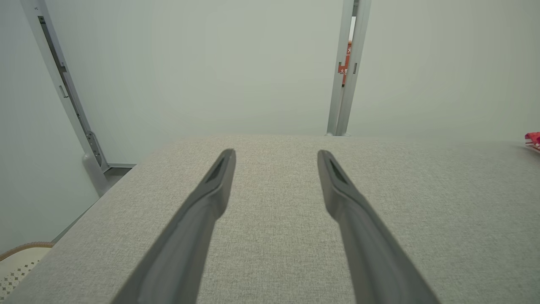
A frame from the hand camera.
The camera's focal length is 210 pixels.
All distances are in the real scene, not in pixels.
From the point at (85, 41), how far is the point at (440, 172)? 1075 millimetres.
Give me the range from the camera to the point at (50, 203). 549 millimetres.
How far is the point at (295, 64) from where the picture was taken? 698 millimetres.
Where along the depth axis is the point at (85, 41), counting from the camera? 683 millimetres.
From the camera's point of view, is the point at (440, 172) or the point at (61, 272) farther away? The point at (440, 172).
need distance the point at (89, 101) to the point at (295, 64) 810 millimetres.
